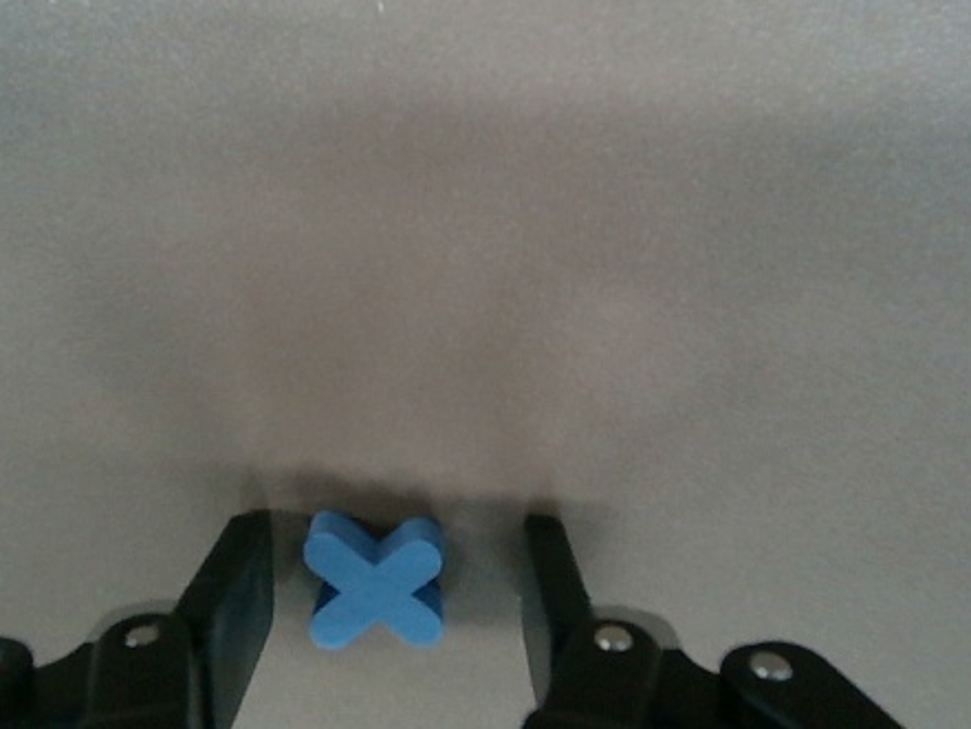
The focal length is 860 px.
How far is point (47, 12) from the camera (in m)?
0.13
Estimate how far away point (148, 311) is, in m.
0.14
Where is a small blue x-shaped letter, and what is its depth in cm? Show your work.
Pixel: (375, 580)
Edges: (324, 580), (434, 580)
Size in the image = 434 − 324 = 110 px
True size ≈ 1.9 cm
Distance = focal length × true size ÷ size in the image = 860 × 1.9 ÷ 110 = 14.9 cm
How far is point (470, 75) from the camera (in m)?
0.13
